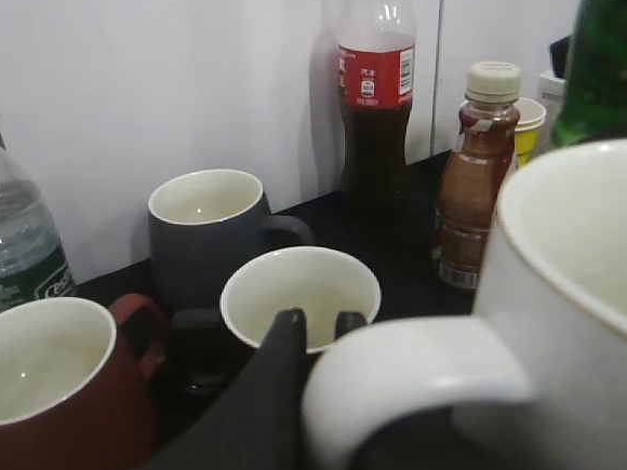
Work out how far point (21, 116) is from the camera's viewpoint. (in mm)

344 millimetres

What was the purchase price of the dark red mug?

The price of the dark red mug cannot be determined from the photo.

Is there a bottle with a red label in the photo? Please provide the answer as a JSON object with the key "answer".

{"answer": "yes"}

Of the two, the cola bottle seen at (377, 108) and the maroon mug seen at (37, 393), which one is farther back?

the cola bottle

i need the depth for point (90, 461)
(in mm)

233 millimetres

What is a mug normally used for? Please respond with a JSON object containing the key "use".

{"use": "holding and drinking beverages"}

